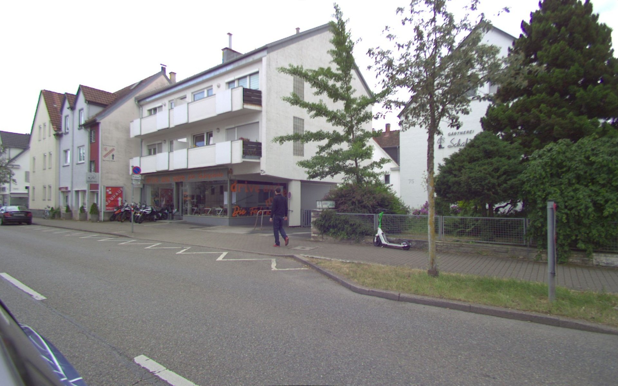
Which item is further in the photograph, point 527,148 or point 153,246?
point 153,246

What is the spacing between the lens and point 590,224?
7.02 m

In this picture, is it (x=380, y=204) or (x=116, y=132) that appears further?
(x=116, y=132)

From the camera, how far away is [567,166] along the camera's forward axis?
747cm

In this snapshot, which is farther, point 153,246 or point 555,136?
point 153,246

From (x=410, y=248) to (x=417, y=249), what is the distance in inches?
8.1

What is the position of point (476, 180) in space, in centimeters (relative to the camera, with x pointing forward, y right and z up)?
(811, 435, 27)

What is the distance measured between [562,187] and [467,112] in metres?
3.36

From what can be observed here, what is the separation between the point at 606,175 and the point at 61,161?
1417 inches

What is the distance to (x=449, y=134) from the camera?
18122mm

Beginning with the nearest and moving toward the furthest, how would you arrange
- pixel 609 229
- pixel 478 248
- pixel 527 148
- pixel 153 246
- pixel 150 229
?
pixel 609 229 → pixel 478 248 → pixel 527 148 → pixel 153 246 → pixel 150 229

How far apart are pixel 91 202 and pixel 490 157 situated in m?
27.4

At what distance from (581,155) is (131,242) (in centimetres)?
1454

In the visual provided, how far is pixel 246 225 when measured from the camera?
19.1 metres

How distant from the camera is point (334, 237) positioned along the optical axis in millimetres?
11022

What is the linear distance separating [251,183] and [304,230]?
582 centimetres

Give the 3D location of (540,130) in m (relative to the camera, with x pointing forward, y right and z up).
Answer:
(9.19, 6.77, 1.71)

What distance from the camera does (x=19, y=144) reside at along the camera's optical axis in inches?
1758

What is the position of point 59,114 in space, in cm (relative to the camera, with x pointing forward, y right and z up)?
(3098, -2362, 731)

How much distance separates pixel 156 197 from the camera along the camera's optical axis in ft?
86.2

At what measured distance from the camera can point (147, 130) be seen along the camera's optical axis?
22572mm

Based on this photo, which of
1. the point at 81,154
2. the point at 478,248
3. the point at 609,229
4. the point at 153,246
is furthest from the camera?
the point at 81,154

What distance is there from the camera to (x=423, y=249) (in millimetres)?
9073
